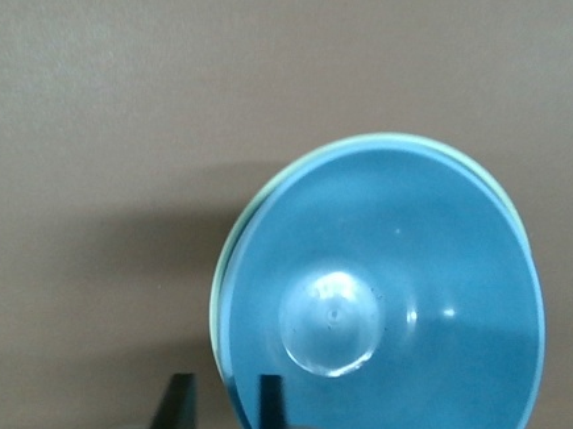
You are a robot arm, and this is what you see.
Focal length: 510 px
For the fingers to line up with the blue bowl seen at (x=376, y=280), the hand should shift 6.0 centimeters right.
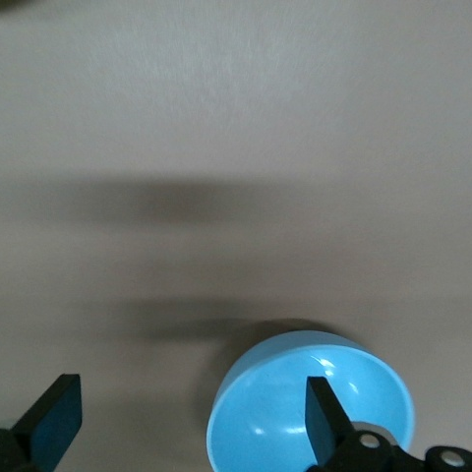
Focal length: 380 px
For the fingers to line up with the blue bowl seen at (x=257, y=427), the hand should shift 3.9 centimeters right.
